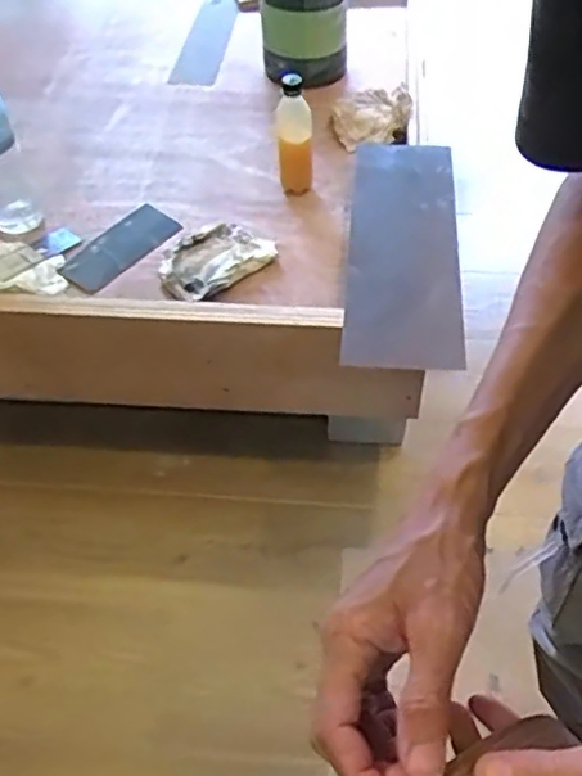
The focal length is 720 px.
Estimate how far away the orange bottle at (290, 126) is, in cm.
112.9
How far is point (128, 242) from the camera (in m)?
1.083
